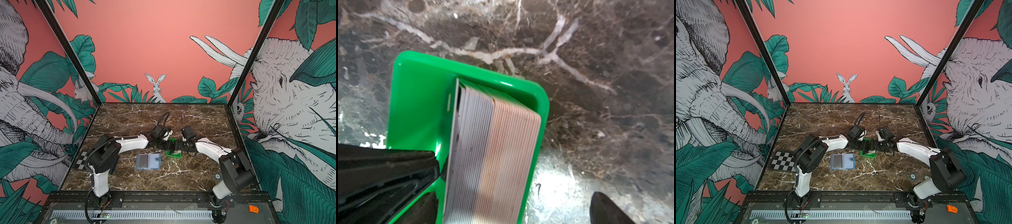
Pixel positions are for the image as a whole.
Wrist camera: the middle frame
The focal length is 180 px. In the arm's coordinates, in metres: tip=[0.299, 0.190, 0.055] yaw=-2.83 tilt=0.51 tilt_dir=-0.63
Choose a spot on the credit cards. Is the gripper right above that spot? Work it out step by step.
Credit cards: at (493, 156)
Spot straight below the gripper: (510, 203)
Gap right in the image: about -0.008 m
Gap up in the image: about 0.024 m
Image right, in the arm's axes = (cos(yaw), sin(yaw)) = (cos(-2.83), sin(-2.83)) = (-0.952, -0.307)
Image up, in the arm's axes = (-sin(yaw), cos(yaw)) = (0.307, -0.952)
Move = gap right * image right + gap up * image up = -0.008 * (-0.952, -0.307) + 0.024 * (0.307, -0.952) = (0.015, -0.020) m
Target = tip + move = (0.299, 0.190) + (0.015, -0.020) = (0.314, 0.170) m
Length of the move = sqrt(0.015^2 + (-0.020)^2) = 0.025 m
Lined up (within 0.02 m)? 0.025 >= 0.02, so no
